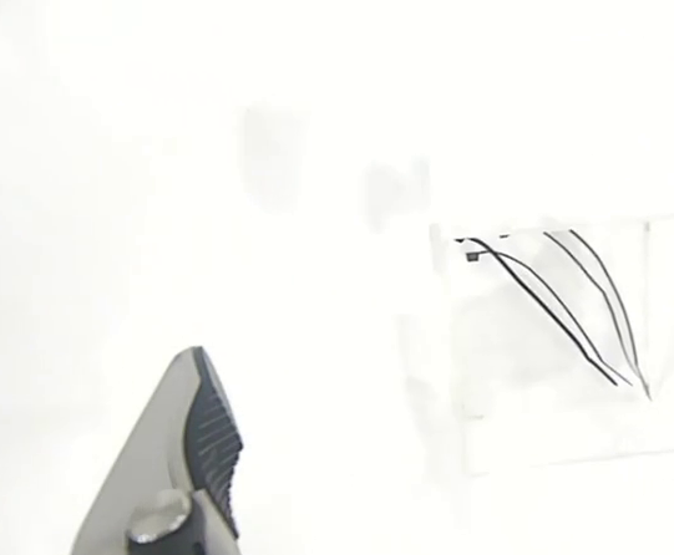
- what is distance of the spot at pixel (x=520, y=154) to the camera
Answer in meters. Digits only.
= 0.210
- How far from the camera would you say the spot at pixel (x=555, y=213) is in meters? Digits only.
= 0.212
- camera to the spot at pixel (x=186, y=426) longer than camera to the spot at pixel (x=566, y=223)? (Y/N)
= N
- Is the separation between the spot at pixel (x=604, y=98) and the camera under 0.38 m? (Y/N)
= Y
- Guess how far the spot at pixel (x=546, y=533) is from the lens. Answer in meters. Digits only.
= 0.241
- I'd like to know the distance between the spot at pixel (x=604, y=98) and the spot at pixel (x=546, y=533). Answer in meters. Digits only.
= 0.196
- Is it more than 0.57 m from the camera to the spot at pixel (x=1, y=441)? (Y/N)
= N
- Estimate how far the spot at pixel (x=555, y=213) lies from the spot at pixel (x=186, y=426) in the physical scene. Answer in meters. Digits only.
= 0.165
